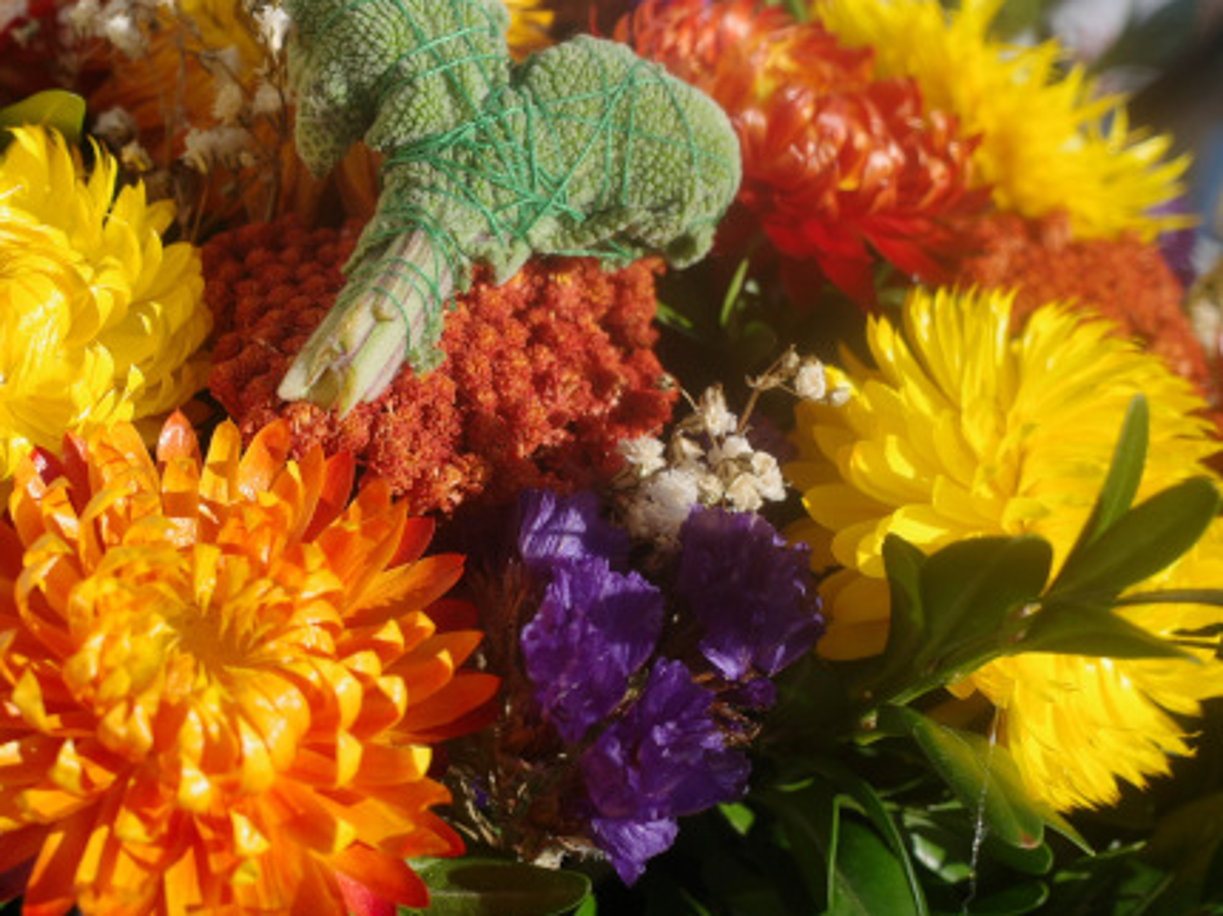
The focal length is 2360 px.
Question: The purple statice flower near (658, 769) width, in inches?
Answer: 0.5 in.

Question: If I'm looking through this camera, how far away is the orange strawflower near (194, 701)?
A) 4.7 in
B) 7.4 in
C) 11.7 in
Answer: B

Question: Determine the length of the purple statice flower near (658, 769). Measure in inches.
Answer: 0.7 in.

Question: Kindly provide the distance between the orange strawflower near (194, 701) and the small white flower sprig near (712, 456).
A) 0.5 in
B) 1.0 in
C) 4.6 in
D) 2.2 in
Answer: D

